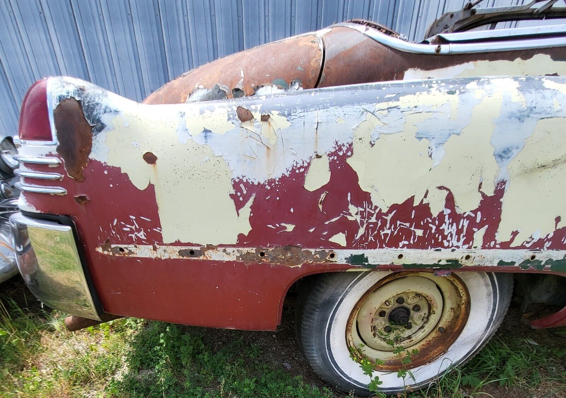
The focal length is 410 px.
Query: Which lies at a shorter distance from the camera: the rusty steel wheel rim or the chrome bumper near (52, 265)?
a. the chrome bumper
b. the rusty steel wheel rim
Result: a
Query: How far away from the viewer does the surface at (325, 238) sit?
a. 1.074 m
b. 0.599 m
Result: a
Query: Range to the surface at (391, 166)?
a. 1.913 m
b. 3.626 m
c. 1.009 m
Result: c
